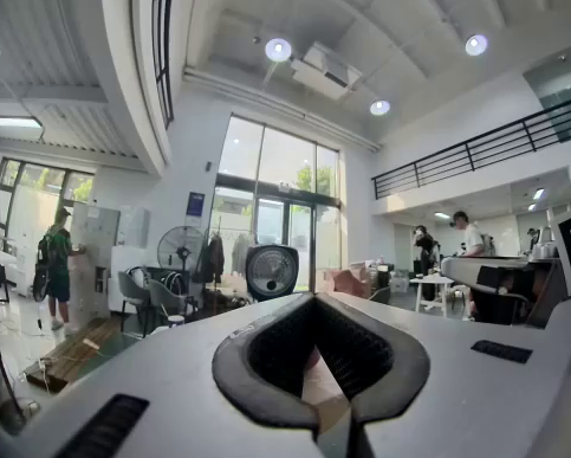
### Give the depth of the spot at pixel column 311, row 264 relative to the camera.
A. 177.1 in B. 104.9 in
A. 177.1 in

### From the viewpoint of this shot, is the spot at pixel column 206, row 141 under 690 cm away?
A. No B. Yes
B. Yes

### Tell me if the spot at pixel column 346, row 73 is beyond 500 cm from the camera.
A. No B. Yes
A. No

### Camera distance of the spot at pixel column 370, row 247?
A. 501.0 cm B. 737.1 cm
A. 501.0 cm

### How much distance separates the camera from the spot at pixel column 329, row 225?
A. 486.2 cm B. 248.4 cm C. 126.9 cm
A. 486.2 cm

